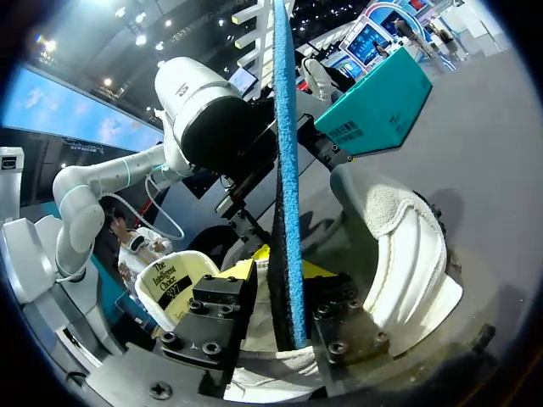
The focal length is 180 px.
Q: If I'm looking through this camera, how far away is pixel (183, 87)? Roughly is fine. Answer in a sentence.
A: The depth is 0.18 m.
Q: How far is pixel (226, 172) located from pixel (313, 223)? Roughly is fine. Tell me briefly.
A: Just about 0.25 m.
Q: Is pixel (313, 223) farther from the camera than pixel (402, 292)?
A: Yes
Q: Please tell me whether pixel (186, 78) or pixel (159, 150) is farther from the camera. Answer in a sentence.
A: It would be pixel (159, 150).
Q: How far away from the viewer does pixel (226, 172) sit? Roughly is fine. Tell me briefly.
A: Depth: 0.18 m.
